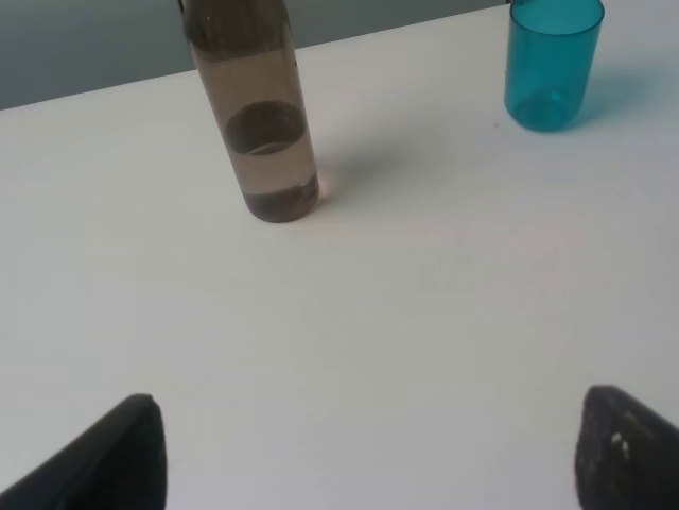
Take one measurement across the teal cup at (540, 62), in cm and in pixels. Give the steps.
True span ≈ 6.2 cm
Edge pixels: (507, 60), (590, 67)
Span in pixels = √((590 - 507)² + (67 - 60)²) = 83 px
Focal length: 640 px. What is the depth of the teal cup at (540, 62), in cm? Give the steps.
Distance from the camera = focal length · true span / span in pixels = 640 · 6.2 / 83 = 47.8 cm
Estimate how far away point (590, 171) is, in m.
0.50
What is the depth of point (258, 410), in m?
0.39
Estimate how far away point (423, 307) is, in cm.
42.7
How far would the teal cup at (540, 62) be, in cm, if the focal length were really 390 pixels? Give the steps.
Distance from the camera = focal length · true span / span in pixels = 390 · 6.2 / 83 = 29.1 cm
